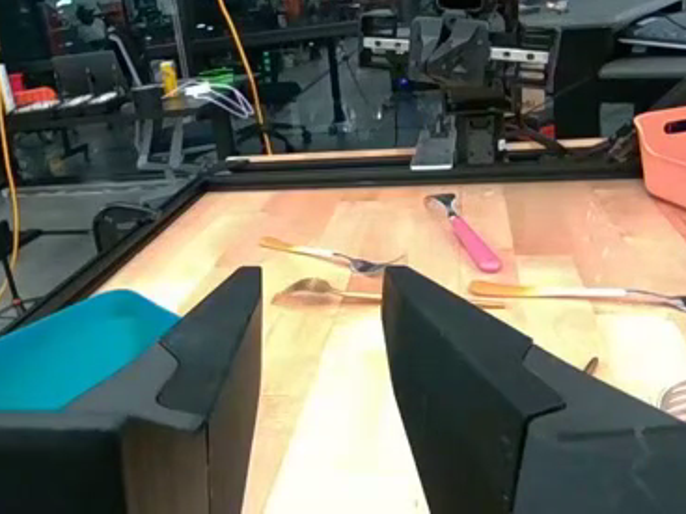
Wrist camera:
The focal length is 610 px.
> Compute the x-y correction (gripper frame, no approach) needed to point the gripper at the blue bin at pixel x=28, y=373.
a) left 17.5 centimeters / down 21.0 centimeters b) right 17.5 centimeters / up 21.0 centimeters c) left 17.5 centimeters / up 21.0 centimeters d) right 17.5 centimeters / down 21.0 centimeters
a
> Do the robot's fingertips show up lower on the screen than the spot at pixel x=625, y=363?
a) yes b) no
b
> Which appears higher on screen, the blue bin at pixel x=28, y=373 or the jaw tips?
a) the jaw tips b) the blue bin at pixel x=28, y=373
a
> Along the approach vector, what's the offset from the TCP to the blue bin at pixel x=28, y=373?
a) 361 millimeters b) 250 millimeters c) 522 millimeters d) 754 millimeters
b
